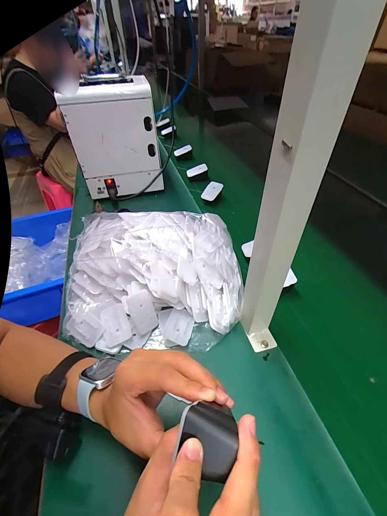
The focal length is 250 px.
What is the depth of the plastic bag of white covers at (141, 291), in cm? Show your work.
Edges: (65, 282), (242, 282)
Physical size ≈ 32.9 cm
Apparent size = 242 - 65 = 177 px
Depth = focal length * physical size / apparent size = 250 * 32.9 / 177 = 46.5 cm
